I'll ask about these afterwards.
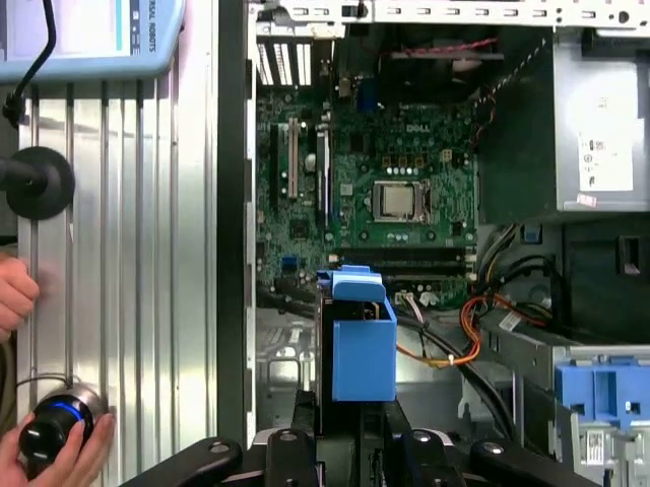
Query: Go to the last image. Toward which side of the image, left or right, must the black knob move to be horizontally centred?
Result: Right
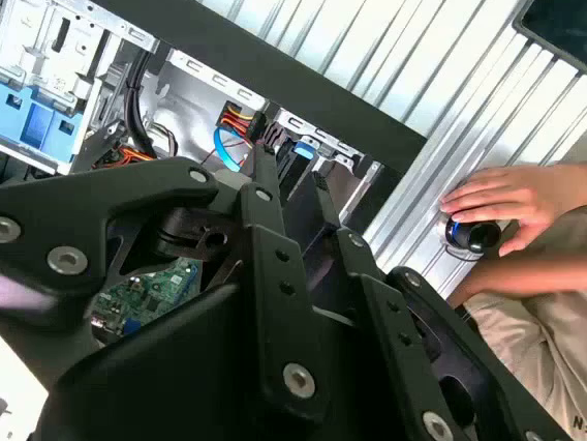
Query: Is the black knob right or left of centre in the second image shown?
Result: Right
